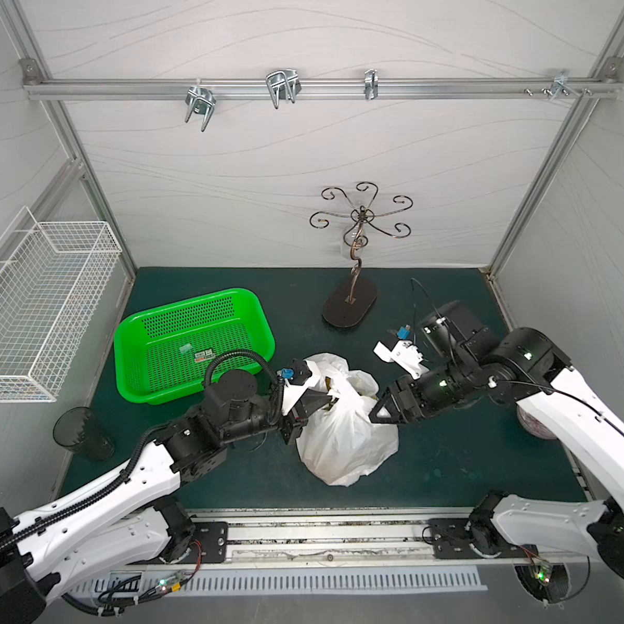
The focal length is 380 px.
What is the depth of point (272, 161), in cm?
97.1
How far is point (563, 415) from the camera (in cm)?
42.2
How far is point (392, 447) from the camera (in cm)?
80.2
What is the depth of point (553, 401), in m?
0.42
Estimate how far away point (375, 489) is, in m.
0.82
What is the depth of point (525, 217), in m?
1.08
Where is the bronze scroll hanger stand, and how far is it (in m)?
(351, 301), 1.131 m
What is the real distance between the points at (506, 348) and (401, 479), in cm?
50.1
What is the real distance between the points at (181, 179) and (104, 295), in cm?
41.7
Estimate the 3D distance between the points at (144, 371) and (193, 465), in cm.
53.7
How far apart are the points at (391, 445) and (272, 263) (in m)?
0.69
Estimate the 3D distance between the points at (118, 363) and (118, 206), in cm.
45.4
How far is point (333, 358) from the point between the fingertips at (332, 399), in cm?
8.5
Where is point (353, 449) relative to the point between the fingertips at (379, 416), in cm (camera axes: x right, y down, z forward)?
-3.8, 7.0, 4.1
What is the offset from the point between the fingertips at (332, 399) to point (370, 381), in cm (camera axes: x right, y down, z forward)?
7.7, -2.0, 5.1
